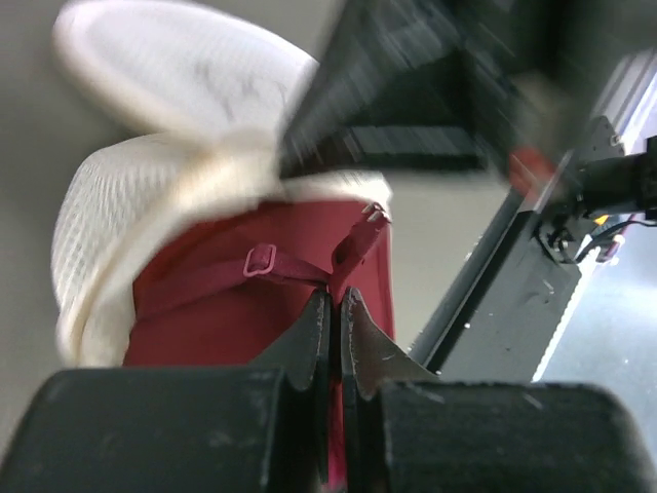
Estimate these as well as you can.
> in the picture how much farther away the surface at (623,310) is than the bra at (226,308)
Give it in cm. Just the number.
37.9
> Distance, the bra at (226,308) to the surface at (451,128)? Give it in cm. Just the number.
9.9
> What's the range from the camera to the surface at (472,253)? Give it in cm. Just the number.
38.7
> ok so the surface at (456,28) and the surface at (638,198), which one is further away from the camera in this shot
surface at (638,198)
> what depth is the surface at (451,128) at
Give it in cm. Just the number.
12.0
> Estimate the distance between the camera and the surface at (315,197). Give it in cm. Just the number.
16.6
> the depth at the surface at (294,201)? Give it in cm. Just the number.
16.4
